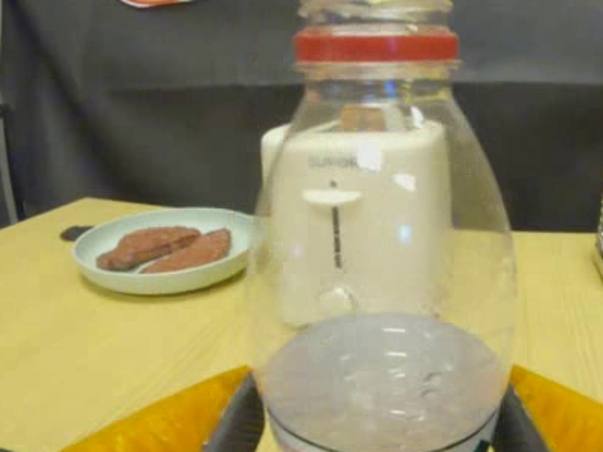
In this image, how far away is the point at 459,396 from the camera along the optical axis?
4.03 inches

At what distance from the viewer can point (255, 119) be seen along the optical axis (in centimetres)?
69.8

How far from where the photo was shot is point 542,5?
515 mm

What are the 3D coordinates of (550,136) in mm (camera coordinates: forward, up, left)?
(557, 125, -308)

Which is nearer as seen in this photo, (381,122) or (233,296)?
(381,122)

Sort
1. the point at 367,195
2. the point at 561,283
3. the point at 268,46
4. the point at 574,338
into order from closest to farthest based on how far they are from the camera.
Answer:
the point at 367,195
the point at 574,338
the point at 561,283
the point at 268,46

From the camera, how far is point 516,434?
0.352 ft

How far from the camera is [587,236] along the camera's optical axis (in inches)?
19.13

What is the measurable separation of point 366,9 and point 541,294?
0.369 meters

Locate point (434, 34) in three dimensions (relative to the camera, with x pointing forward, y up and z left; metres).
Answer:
(0.093, 0.045, -0.027)

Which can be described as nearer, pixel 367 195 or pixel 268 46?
pixel 367 195

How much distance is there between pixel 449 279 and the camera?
0.097 metres

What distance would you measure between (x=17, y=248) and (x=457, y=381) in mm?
667

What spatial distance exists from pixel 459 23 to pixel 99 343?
0.574 meters

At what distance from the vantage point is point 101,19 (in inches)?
30.31

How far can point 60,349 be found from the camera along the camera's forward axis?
0.376 m

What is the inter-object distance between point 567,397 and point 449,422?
0.039 m

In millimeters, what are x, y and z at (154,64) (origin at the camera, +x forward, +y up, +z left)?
(743, 290, 244)

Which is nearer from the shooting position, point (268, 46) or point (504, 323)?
point (504, 323)

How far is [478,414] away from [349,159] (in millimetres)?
75

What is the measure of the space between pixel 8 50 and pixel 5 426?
3.024 feet

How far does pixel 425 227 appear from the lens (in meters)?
0.094

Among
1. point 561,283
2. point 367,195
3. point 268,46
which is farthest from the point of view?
point 268,46
